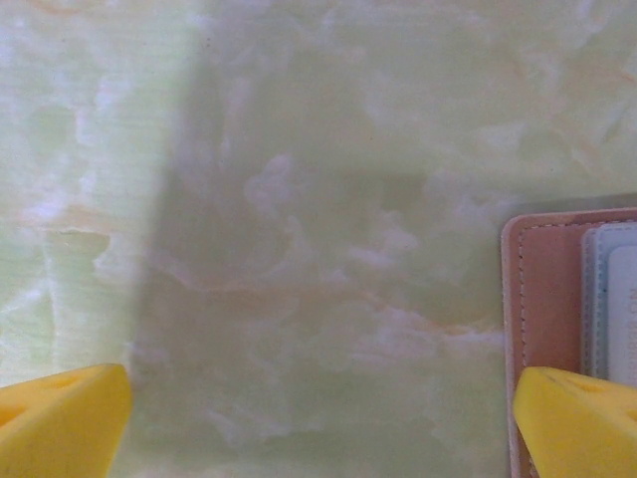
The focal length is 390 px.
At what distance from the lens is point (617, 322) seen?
94mm

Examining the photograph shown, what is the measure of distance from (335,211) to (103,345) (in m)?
0.066

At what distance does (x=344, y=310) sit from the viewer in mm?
95

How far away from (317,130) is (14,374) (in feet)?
0.315

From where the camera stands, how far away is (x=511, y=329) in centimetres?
9.5

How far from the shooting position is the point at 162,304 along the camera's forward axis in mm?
95

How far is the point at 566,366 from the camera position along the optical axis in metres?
0.095

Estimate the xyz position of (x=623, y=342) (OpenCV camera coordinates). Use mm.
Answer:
(74, 25, 94)

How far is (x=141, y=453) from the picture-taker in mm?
98

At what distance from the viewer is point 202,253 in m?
0.094

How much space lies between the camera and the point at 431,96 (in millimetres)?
92

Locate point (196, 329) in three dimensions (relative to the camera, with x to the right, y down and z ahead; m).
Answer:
(-0.030, 0.022, 0.095)

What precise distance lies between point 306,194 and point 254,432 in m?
0.060

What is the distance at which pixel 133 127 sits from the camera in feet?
0.304

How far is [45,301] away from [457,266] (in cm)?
10.1

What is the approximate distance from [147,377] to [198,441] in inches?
0.80

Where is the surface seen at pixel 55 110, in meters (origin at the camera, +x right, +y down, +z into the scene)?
(-0.063, -0.031, 0.093)

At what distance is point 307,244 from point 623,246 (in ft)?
0.246
